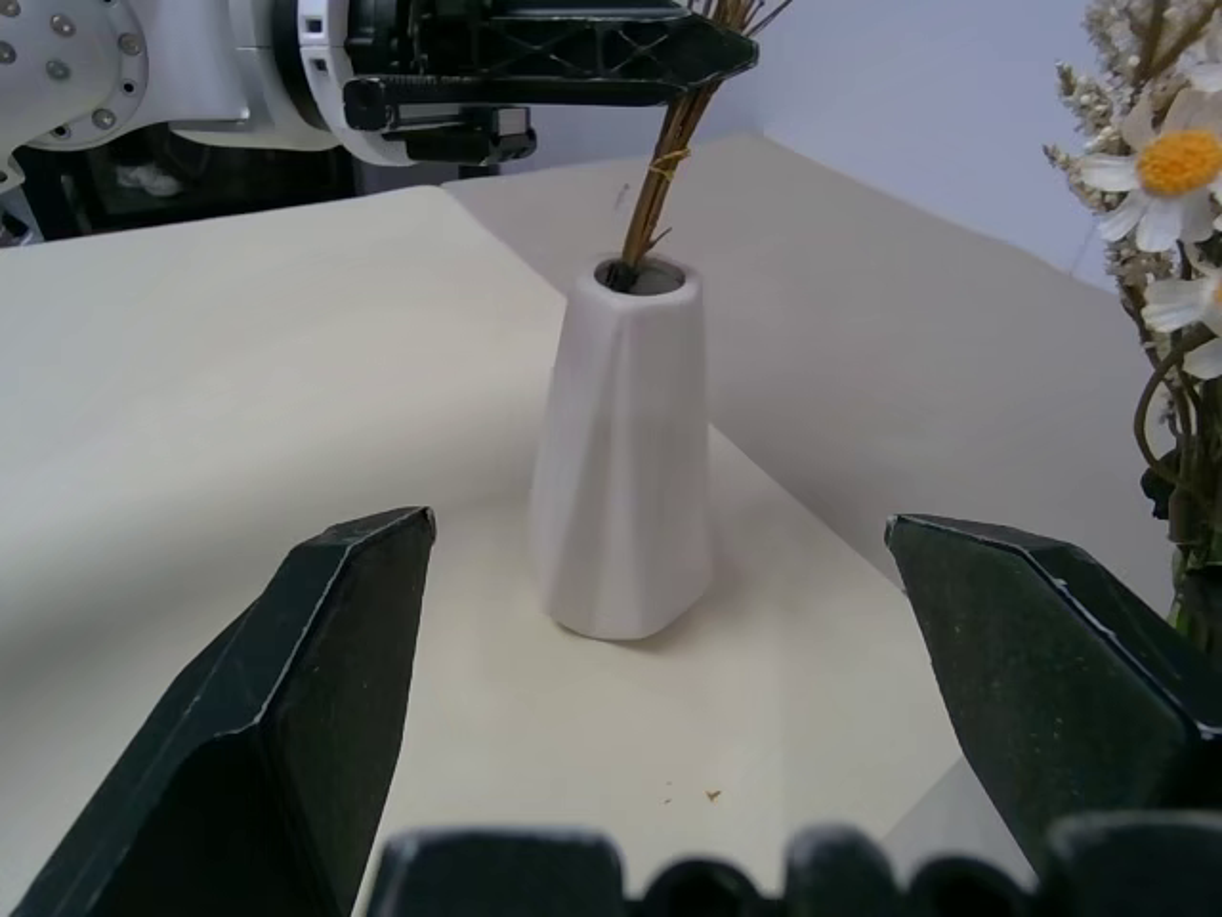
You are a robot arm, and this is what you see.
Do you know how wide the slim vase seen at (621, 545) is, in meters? Looks like 0.063 meters.
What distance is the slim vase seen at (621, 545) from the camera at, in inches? Its depth is about 11.0 inches.
